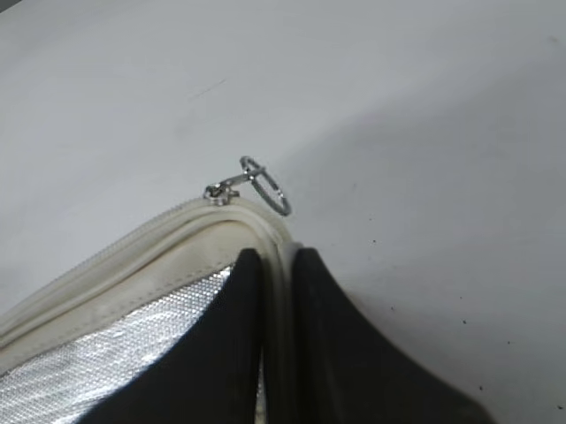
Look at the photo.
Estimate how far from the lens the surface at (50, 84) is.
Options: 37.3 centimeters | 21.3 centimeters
37.3 centimeters
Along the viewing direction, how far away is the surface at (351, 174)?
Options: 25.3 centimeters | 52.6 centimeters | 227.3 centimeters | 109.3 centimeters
25.3 centimeters
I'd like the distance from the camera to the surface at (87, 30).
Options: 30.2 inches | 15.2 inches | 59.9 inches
15.2 inches
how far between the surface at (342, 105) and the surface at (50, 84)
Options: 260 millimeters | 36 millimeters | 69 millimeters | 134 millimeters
260 millimeters
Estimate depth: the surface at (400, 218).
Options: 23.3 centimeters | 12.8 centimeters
23.3 centimeters
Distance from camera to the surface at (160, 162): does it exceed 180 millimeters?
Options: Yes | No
Yes
